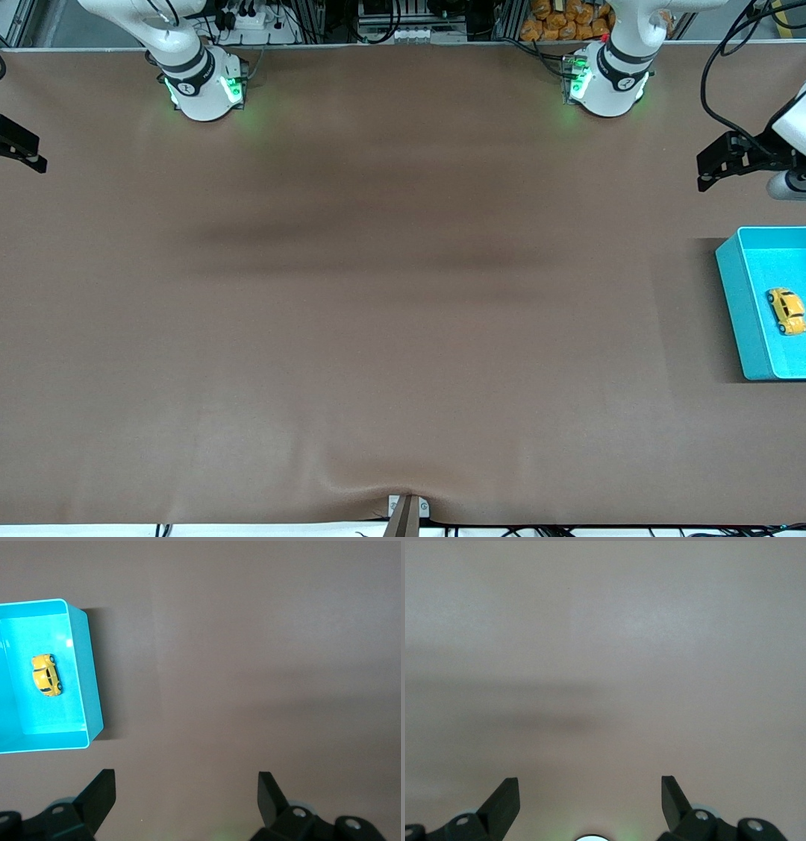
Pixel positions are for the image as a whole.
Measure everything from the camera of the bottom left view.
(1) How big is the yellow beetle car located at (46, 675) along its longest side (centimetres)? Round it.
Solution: 10
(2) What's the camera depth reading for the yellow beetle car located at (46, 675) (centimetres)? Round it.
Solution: 58
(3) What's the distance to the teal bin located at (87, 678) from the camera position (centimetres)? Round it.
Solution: 56
